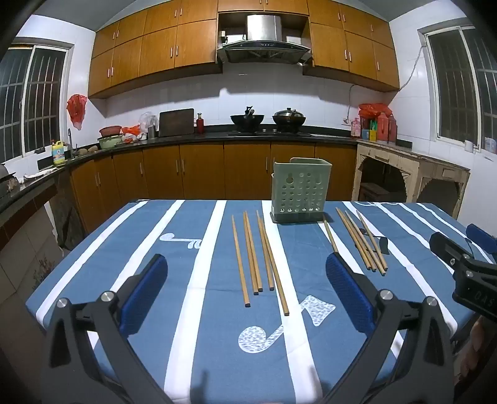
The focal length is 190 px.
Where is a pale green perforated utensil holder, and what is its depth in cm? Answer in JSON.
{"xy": [299, 187], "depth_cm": 42.1}
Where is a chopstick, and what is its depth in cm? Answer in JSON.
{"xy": [373, 240], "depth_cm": 35.4}
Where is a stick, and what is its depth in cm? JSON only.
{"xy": [239, 257], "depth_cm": 33.1}
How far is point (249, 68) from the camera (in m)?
1.722
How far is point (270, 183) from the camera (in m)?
1.631
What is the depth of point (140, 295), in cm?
7.0
